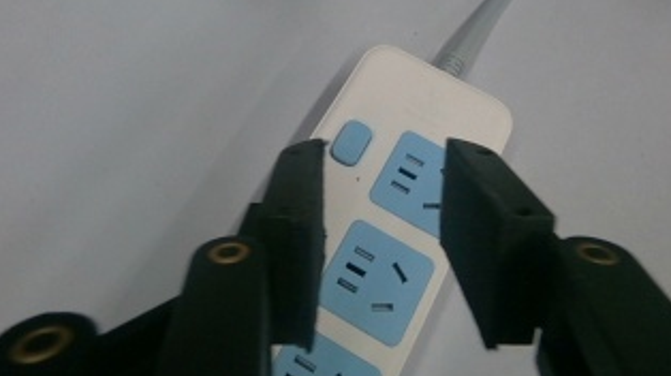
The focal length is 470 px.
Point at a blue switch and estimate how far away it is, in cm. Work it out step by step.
Location: (351, 144)
Edges: (340, 163), (360, 123)
Size in the image = √((360 − 340)² + (163 − 123)²) = 45 px
Physical size ≈ 1.9 cm
Distance = focal length × physical size / size in the image = 470 × 1.9 / 45 = 19.8 cm
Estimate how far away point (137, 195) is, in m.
0.206
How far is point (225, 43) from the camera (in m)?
0.235
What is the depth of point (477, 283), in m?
0.083
